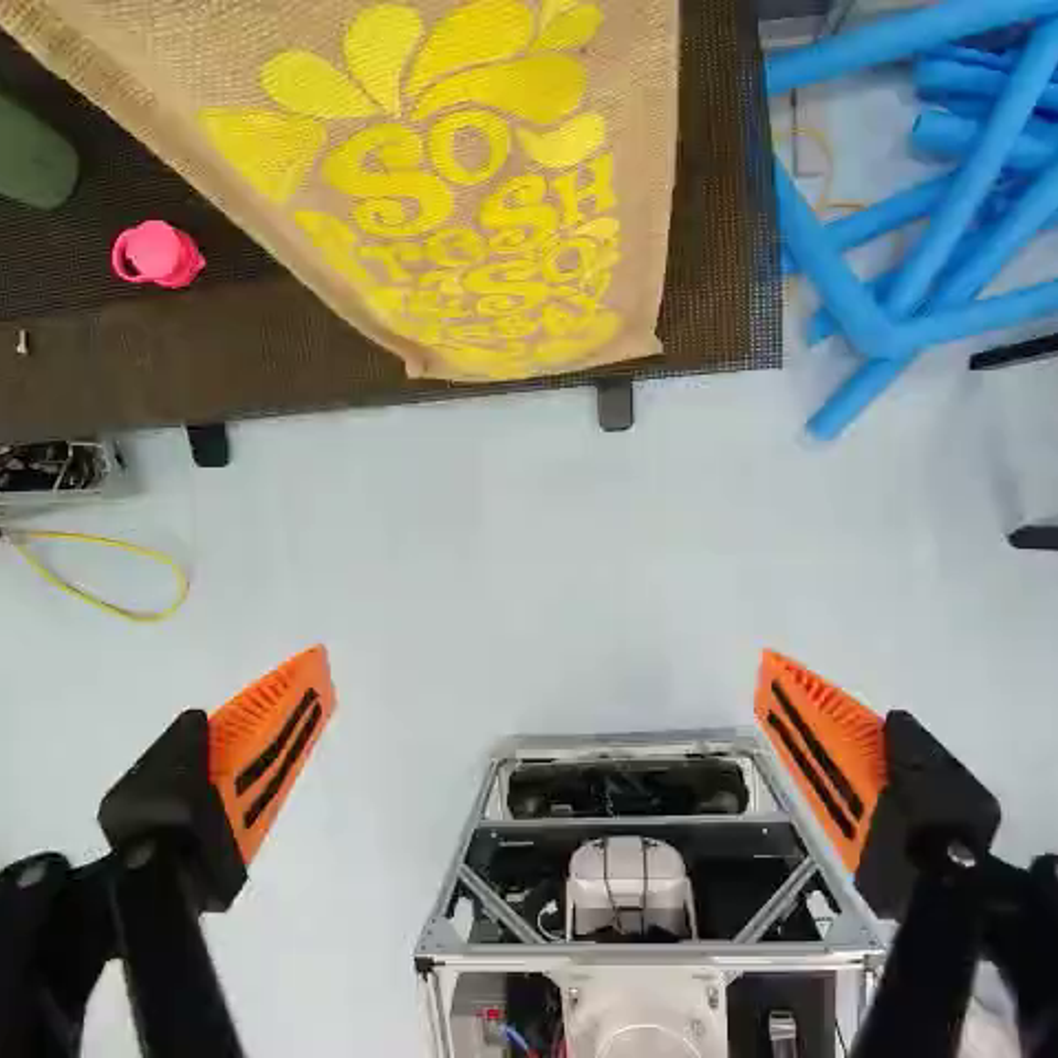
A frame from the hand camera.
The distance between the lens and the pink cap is 44.0 centimeters.
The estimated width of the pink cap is 5.3 centimeters.
